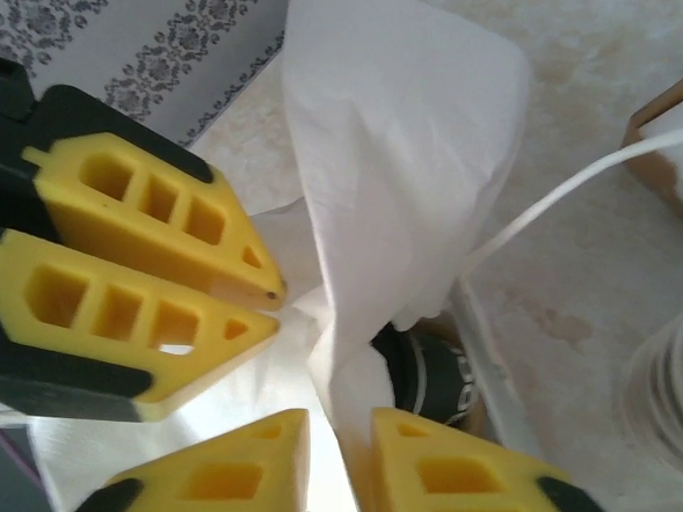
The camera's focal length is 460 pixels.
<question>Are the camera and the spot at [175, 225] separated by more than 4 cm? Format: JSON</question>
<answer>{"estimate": true}</answer>
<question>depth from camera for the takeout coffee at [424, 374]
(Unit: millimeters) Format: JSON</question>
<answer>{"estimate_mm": 291}</answer>
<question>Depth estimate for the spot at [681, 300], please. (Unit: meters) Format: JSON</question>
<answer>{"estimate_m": 0.361}</answer>
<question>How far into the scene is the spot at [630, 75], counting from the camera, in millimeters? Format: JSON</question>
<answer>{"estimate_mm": 451}</answer>
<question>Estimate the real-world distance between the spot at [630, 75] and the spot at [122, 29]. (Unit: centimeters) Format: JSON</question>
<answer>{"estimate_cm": 57.9}</answer>
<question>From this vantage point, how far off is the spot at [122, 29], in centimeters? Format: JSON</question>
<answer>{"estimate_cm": 56.0}</answer>
